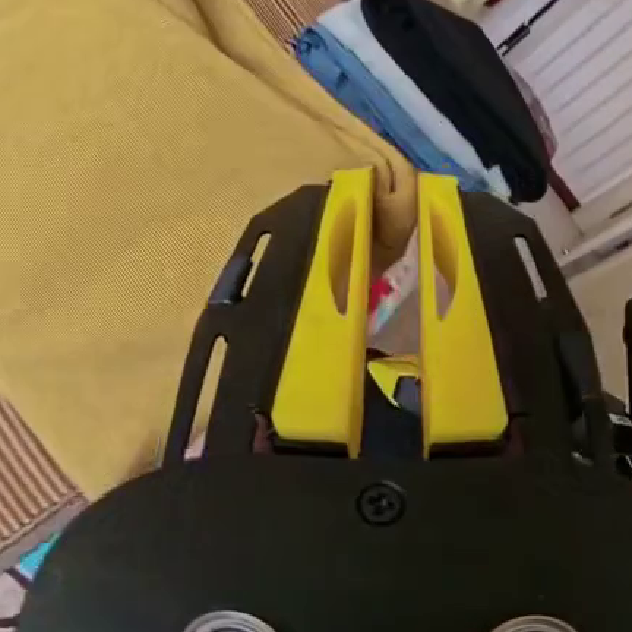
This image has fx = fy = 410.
estimated depth of the surface at (625, 249) (metres):
1.48
range to the surface at (618, 35) (metres):
1.50
the surface at (615, 193) z distance from camera (metres):
2.09
